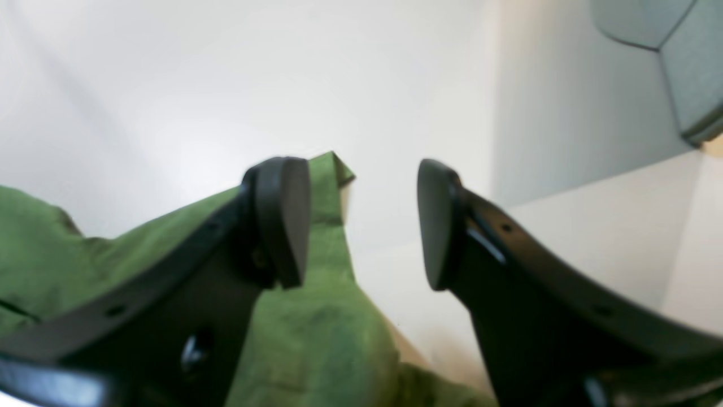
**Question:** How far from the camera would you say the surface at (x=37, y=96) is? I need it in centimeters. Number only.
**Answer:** 26.0

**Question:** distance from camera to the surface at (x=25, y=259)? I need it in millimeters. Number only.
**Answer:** 206

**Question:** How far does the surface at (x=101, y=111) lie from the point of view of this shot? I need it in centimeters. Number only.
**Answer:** 25.4

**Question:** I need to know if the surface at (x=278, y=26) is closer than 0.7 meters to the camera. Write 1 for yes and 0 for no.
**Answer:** 1

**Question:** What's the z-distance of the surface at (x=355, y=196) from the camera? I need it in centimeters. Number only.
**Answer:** 22.8

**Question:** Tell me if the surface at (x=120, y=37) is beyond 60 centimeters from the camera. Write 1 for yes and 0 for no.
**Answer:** 0

